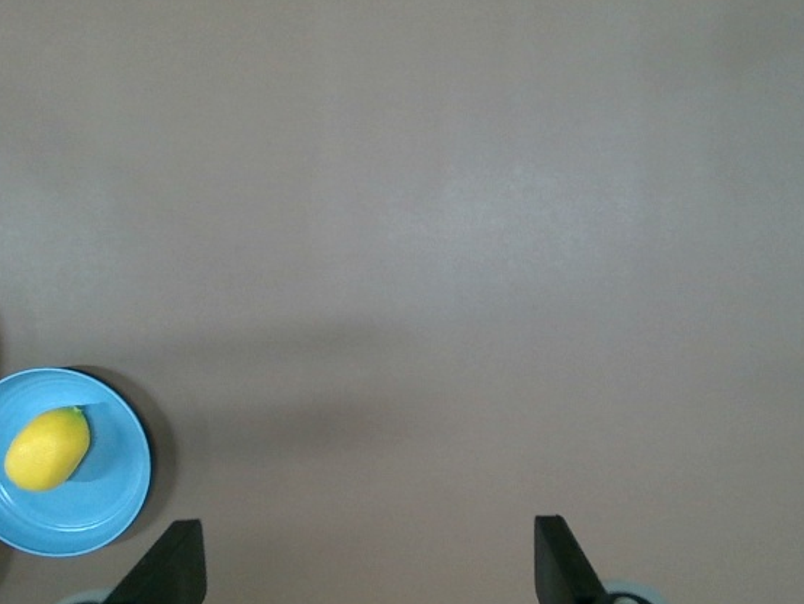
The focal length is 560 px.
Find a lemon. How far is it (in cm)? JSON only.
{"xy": [45, 447], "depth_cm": 52.7}
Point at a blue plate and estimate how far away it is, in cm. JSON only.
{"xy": [102, 478], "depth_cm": 58.3}
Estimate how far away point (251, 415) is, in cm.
58.2
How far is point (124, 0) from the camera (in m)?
0.545
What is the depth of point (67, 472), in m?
0.548
